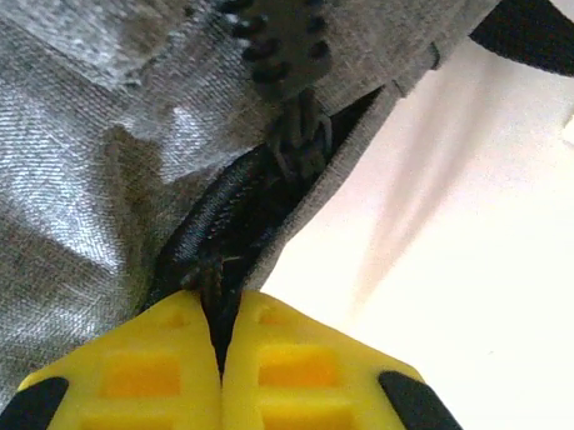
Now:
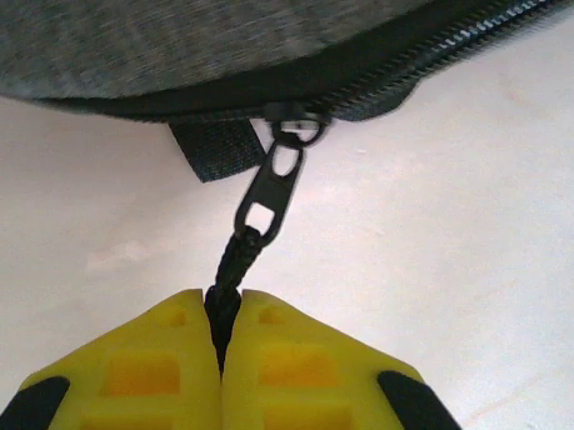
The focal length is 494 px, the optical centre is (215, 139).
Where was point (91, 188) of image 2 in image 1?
out of view
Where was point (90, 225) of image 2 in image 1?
out of view
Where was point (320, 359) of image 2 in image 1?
on the gripper
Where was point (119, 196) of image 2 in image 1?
out of view
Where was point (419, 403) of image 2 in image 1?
on the gripper
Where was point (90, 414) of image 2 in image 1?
on the gripper
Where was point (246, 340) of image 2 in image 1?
on the gripper
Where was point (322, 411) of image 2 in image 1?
on the gripper
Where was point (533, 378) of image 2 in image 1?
out of view
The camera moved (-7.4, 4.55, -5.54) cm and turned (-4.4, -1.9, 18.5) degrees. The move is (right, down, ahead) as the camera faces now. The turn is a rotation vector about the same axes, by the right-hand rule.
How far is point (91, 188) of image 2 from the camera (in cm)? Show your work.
Same point in image 1: out of view, so can't triangulate
Estimated depth: about 16.3 cm
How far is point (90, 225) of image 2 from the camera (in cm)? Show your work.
Same point in image 1: out of view, so can't triangulate
Estimated depth: about 16.7 cm
